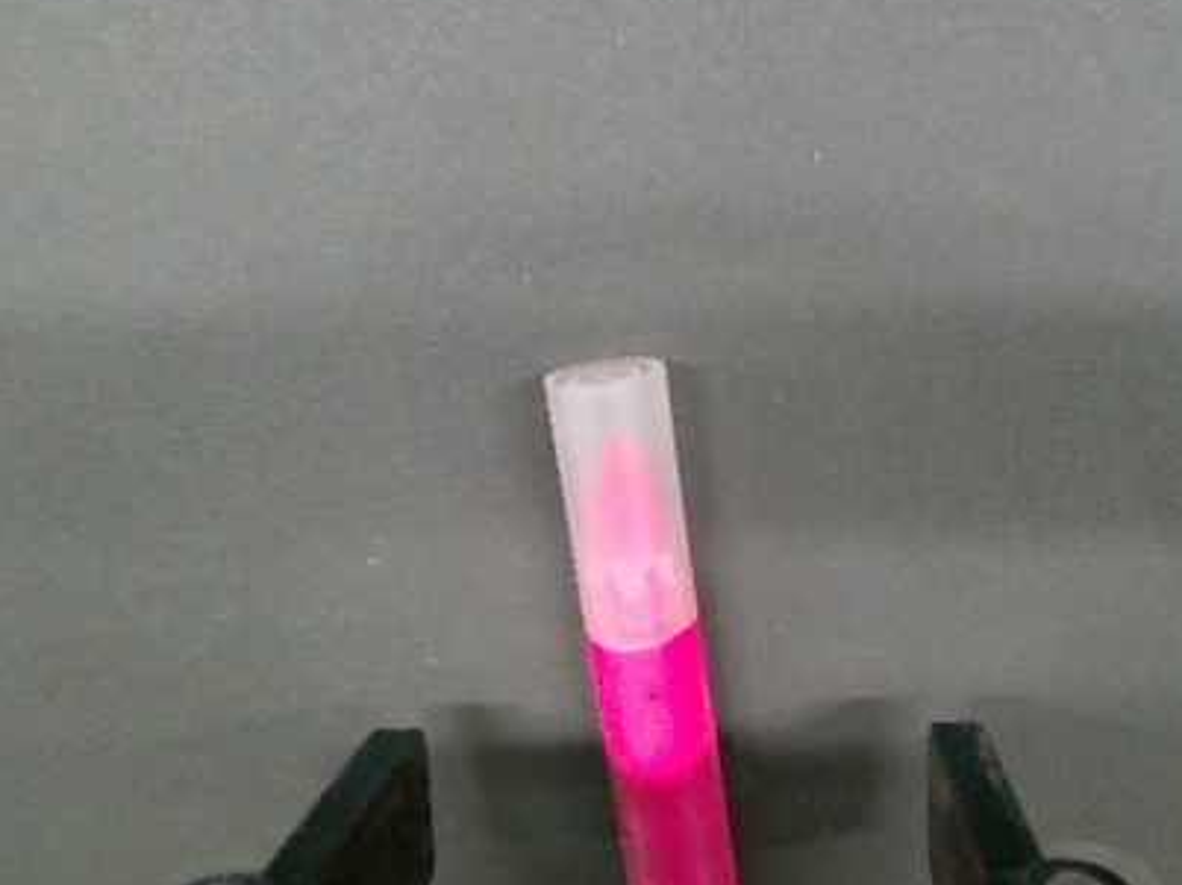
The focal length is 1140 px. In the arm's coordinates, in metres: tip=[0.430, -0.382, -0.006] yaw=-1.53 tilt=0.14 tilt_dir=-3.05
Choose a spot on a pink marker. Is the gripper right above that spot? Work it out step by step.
Pink marker: pixel (651, 733)
Spot straight below the gripper: (681, 822)
Offset right in the picture ≈ -0.002 m
Offset up in the picture ≈ 0.020 m
Picture right, in the arm's axes = (cos(yaw), sin(yaw)) = (cos(-1.53), sin(-1.53)) = (0.041, -0.999)
Picture up, in the arm's axes = (-sin(yaw), cos(yaw)) = (0.999, 0.041)
Move = offset right × picture right + offset up × picture up = -0.002 × (0.041, -0.999) + 0.020 × (0.999, 0.041) = (0.020, 0.003) m
Goal = tip + move = (0.430, -0.382) + (0.020, 0.003) = (0.450, -0.379) m
Length of the move = √(0.020² + 0.003²) = 0.02022 m
Lined up (within 0.02 m)? 0.02022 ≥ 0.02, so no
